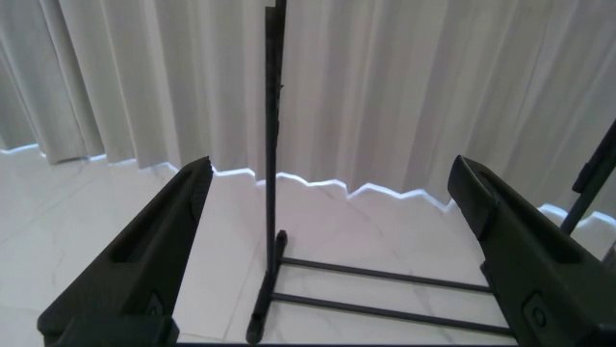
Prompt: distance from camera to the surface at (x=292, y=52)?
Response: 119.8 centimetres.

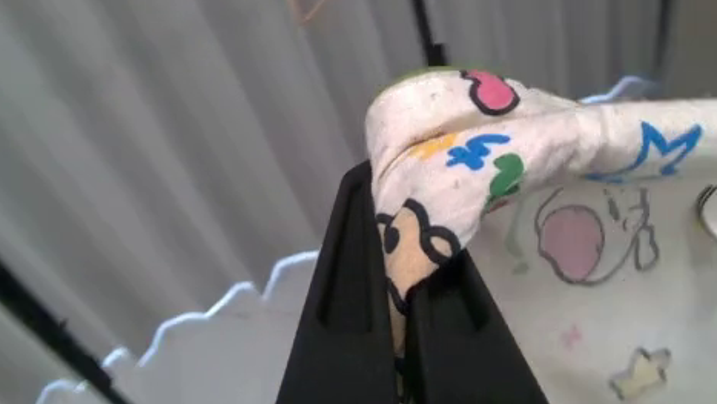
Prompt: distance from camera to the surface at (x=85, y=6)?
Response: 106.5 centimetres.

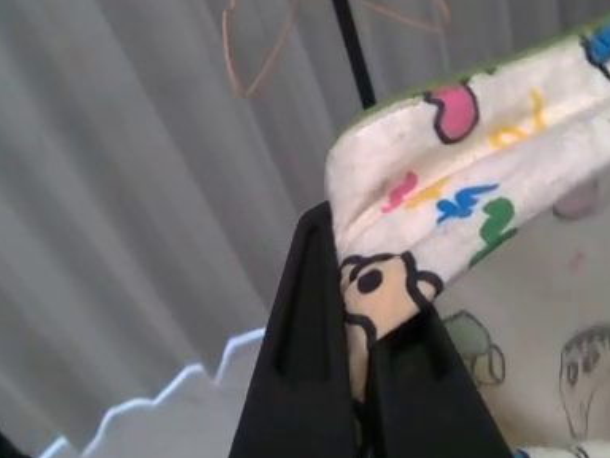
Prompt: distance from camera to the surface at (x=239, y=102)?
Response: 127.8 centimetres.

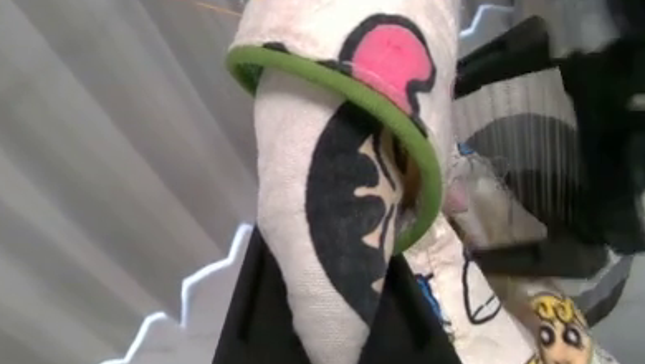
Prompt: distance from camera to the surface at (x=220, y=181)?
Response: 150.1 centimetres.

